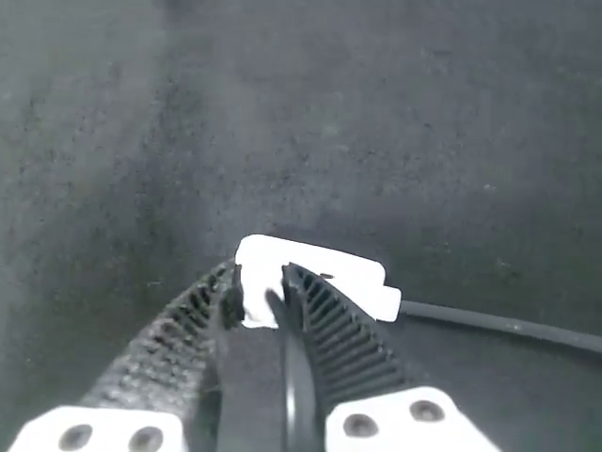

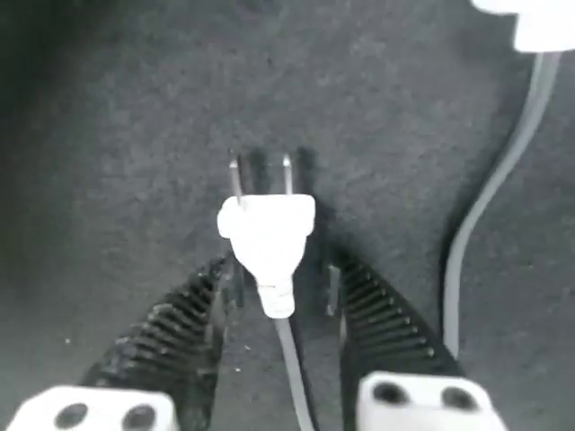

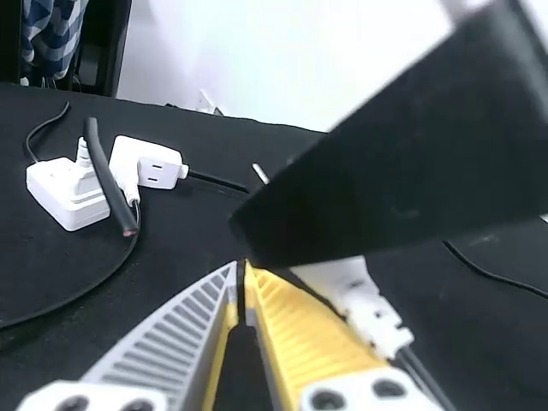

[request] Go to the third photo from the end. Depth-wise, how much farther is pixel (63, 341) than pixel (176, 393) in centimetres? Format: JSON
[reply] {"answer_cm": 9.2}
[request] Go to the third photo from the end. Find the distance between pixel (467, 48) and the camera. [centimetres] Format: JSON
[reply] {"answer_cm": 15.4}
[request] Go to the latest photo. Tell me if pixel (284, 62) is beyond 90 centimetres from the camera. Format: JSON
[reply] {"answer": true}
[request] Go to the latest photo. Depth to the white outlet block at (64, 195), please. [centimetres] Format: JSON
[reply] {"answer_cm": 22.6}
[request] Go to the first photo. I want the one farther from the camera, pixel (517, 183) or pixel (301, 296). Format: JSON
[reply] {"answer": "pixel (517, 183)"}
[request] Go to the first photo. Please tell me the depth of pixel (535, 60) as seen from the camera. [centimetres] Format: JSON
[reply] {"answer_cm": 15.1}
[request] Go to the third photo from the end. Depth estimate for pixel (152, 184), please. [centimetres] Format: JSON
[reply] {"answer_cm": 17.0}
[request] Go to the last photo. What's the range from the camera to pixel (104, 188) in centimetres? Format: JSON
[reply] {"answer_cm": 13.0}
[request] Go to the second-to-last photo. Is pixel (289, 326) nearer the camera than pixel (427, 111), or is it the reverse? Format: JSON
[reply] {"answer": "pixel (427, 111)"}
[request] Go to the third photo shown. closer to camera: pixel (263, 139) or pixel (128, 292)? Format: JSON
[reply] {"answer": "pixel (128, 292)"}
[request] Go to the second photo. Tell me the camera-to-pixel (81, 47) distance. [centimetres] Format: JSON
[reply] {"answer_cm": 9.2}
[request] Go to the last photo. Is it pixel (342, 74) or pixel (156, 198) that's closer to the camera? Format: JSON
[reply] {"answer": "pixel (156, 198)"}
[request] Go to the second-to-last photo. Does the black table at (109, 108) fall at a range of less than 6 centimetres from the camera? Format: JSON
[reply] {"answer": false}
